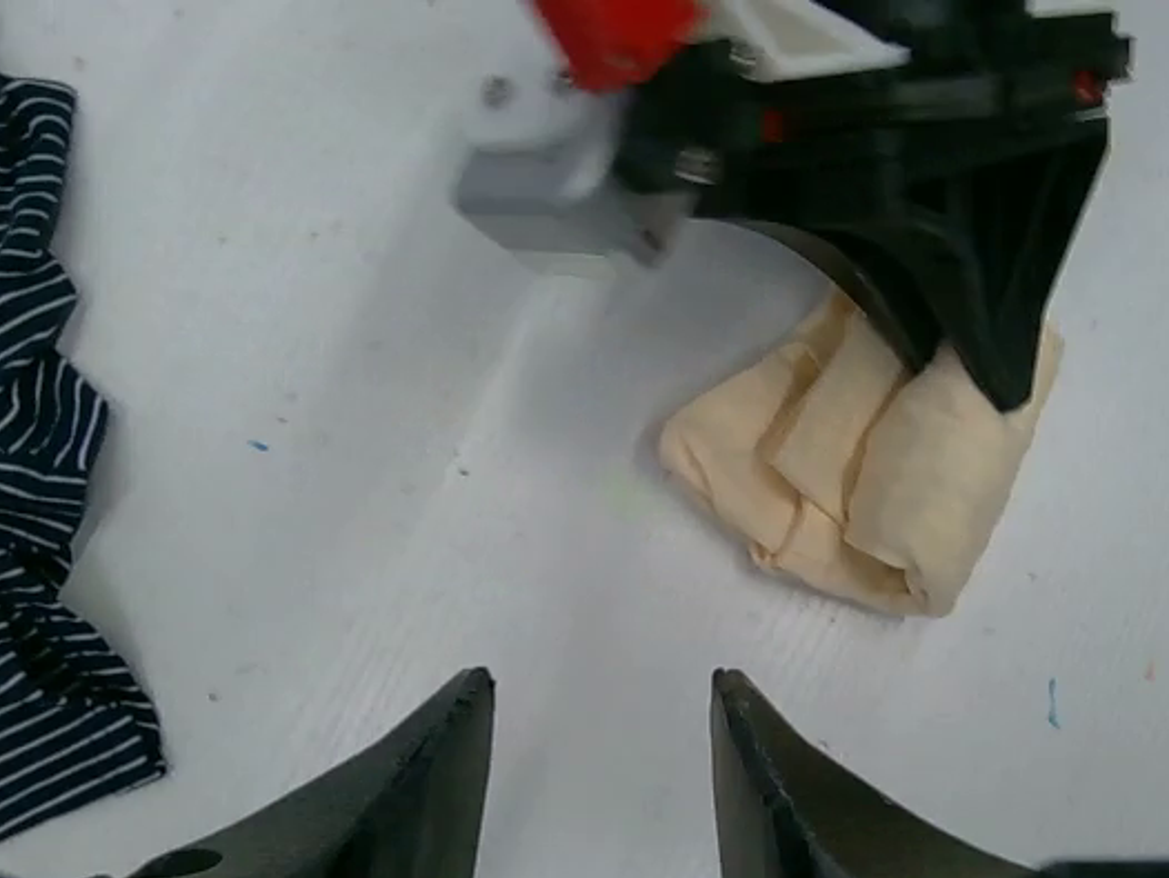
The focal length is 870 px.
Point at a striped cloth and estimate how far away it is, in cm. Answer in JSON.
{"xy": [45, 727], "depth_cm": 24.3}
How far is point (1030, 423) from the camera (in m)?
0.263
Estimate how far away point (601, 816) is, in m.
0.269
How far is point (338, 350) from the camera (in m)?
0.271
